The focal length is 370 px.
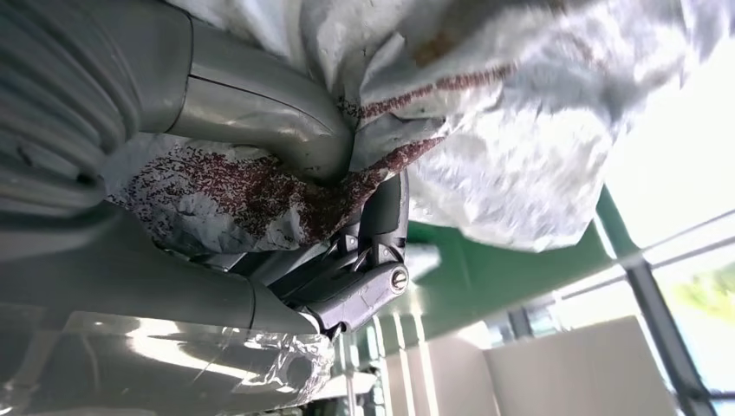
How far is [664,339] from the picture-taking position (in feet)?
6.766

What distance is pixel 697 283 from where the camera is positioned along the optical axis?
2.003 metres

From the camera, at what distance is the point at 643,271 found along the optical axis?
2195 millimetres

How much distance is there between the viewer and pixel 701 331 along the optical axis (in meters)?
1.964

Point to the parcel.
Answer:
[485,113]

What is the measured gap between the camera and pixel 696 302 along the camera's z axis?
6.554 ft

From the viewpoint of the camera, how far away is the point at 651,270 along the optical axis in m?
2.179
